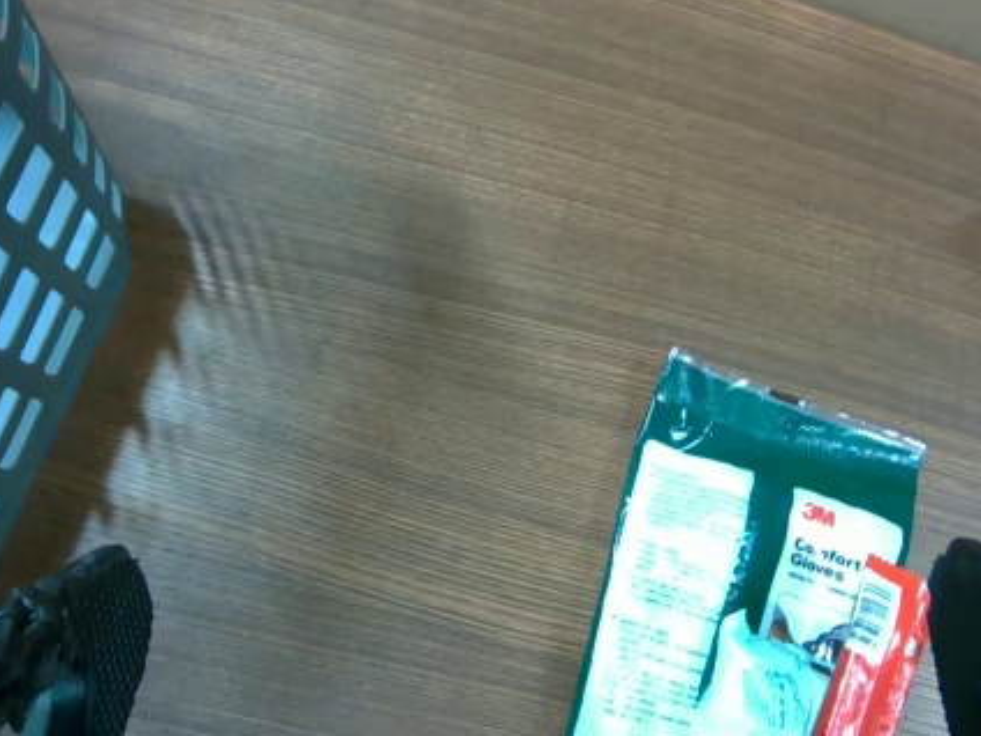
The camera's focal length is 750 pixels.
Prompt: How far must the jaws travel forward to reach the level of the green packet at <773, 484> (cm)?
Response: 20.6 centimeters.

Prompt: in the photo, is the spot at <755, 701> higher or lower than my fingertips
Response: Lower.

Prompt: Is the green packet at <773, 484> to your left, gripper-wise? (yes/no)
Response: No.

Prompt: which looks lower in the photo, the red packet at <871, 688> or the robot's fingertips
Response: The red packet at <871, 688>.

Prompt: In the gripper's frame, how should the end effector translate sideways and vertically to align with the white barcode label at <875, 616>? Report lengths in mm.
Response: Right 151 millimeters, down 194 millimeters.

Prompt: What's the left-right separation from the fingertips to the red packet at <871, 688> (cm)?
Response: Right 14.5 centimeters.

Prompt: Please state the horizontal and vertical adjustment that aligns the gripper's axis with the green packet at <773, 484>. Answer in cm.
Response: Right 10.8 centimeters, down 14.7 centimeters.

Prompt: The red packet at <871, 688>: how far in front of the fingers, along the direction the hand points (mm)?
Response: 151 millimeters.

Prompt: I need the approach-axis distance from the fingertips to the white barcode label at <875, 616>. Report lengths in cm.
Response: 17.1 centimeters.

